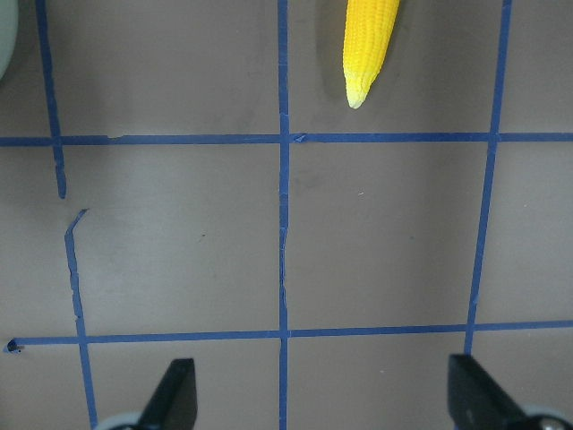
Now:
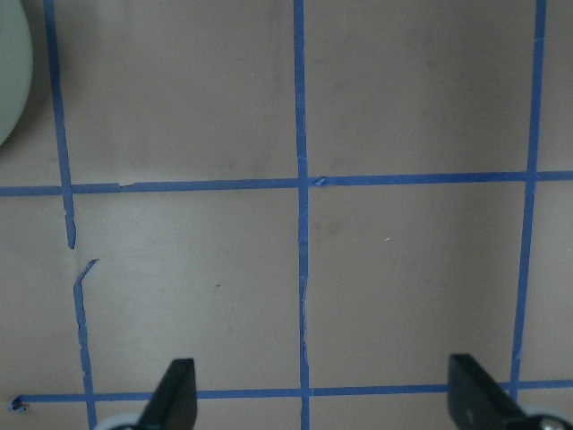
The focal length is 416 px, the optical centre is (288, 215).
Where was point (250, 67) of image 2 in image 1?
[235, 25]
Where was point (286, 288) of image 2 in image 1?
[268, 237]
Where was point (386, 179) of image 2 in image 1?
[362, 137]
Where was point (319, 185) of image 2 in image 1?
[299, 142]
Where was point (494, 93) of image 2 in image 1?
[464, 58]
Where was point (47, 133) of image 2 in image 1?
[34, 85]
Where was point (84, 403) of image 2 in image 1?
[77, 345]
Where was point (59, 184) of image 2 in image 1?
[49, 135]
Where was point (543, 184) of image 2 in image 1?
[503, 144]
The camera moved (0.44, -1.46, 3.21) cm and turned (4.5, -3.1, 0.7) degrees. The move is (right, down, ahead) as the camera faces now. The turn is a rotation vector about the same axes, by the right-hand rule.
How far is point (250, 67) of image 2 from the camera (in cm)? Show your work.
Match in image 1: (235, 25)
Lens distortion: small
With the camera's turn undone = (235, 25) rotated by (-4.5, 3.1, -0.7) degrees = (257, 65)
Shift in x = 257 - 250 = 7 px, too small to triangulate
Estimated depth ~ 41.4 cm
